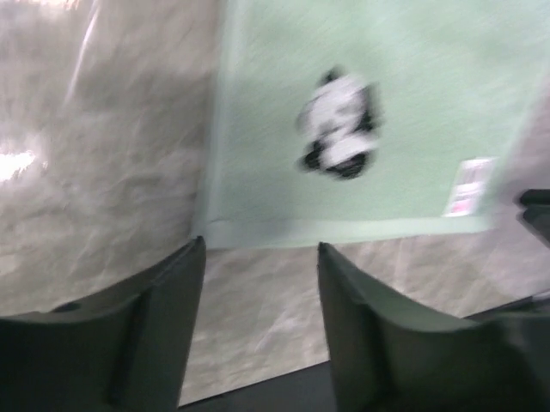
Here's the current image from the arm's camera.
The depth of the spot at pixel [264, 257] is 20.4 centimeters.
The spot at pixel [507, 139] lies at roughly 27.5 centimeters from the camera.
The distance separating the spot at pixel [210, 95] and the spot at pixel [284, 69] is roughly 4.0 centimeters.
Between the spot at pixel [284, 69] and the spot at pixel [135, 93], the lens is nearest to the spot at pixel [135, 93].
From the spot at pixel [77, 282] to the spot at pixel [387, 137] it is 18.9 centimeters.
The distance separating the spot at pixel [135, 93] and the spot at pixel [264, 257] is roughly 11.3 centimeters.
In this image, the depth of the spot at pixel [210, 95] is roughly 15.5 centimeters.
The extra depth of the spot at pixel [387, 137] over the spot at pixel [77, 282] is 5.1 centimeters.
